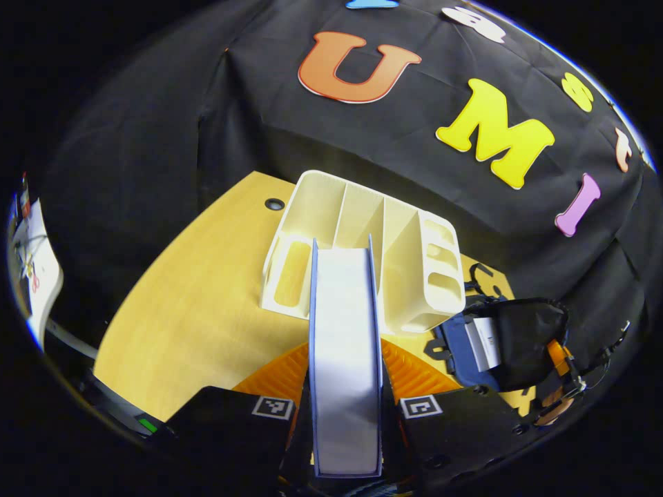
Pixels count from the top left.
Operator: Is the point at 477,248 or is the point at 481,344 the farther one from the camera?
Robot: point at 477,248
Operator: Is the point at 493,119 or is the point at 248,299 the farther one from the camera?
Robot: point at 493,119
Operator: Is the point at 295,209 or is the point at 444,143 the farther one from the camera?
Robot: point at 444,143
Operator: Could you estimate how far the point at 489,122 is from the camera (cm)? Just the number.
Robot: 38.9
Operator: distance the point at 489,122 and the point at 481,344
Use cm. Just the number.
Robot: 67.3
